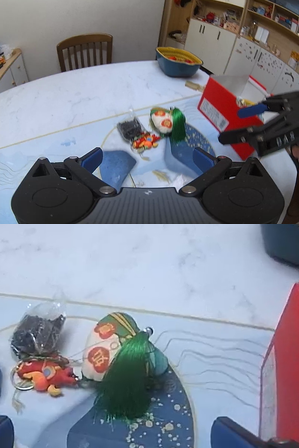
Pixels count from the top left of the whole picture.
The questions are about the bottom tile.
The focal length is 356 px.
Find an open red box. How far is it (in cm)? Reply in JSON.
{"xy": [289, 357], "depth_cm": 23.2}
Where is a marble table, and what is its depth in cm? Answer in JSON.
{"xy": [75, 238], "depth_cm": 46.9}
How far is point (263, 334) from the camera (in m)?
0.35
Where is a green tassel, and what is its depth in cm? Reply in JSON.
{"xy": [127, 384], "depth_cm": 28.5}
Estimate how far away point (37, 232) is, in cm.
48.4
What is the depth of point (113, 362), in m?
0.29
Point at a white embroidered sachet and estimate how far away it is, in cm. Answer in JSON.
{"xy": [105, 351], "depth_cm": 29.5}
